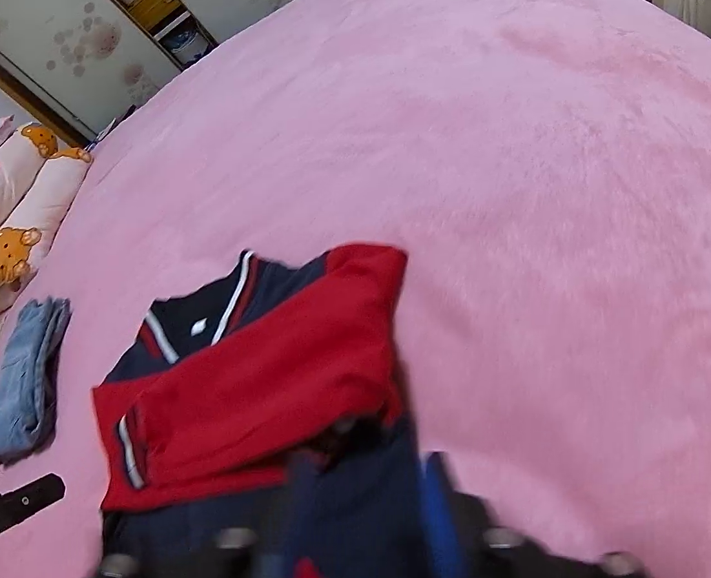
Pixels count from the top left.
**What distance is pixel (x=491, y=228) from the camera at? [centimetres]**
approx. 23.9 centimetres

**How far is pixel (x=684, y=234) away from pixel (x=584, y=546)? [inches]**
approx. 7.2 inches

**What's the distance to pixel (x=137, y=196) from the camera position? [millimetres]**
approx. 636 millimetres

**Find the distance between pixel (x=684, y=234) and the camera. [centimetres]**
approx. 17.3 centimetres

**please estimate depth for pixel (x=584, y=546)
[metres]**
approx. 0.126 metres

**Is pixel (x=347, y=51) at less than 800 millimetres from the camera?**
yep

